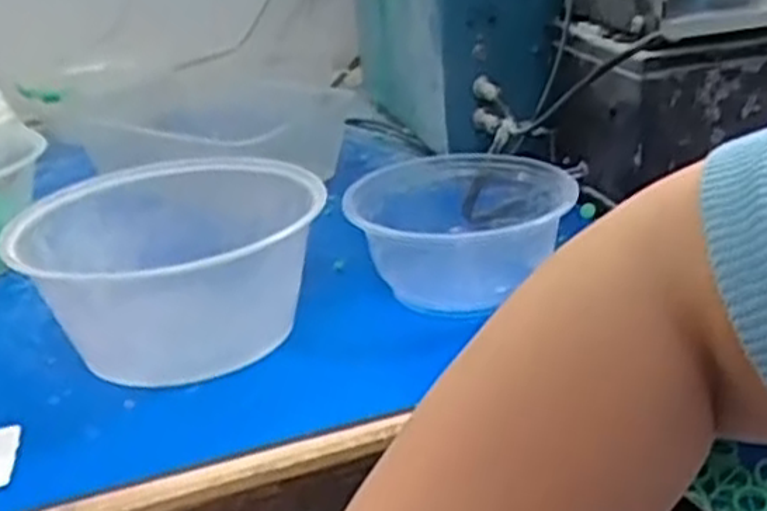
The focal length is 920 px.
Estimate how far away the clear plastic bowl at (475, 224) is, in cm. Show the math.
Edge pixels: (342, 200), (577, 200)
True size ≈ 14.4 cm
Size in the image = 577 − 342 = 235 px
Distance = focal length × true size / size in the image = 920 × 14.4 / 235 = 56.4 cm
